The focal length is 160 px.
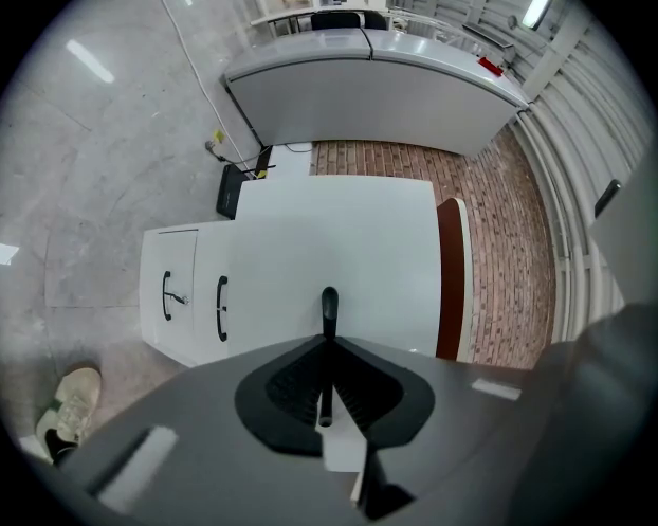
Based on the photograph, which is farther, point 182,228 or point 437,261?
point 182,228

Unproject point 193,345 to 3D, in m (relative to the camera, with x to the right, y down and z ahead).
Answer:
(-0.295, 0.181, 0.262)

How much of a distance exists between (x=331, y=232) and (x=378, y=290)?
0.186ft

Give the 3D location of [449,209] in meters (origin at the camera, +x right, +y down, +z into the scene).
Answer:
(0.182, -0.081, 0.202)

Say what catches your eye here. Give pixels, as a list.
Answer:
- handle (328, 309)

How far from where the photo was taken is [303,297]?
0.132 meters

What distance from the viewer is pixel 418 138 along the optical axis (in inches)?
29.98

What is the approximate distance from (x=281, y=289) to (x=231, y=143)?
0.946 meters

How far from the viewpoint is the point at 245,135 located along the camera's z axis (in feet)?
2.410

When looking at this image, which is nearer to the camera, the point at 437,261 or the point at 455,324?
the point at 437,261

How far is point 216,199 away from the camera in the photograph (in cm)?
62.1

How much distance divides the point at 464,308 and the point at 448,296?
32mm

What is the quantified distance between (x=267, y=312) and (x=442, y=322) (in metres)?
0.238

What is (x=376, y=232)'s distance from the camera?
11.9 centimetres

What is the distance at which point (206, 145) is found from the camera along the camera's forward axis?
493 mm

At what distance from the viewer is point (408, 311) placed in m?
0.111

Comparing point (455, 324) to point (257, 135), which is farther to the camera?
point (257, 135)

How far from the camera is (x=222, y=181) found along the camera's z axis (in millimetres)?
627
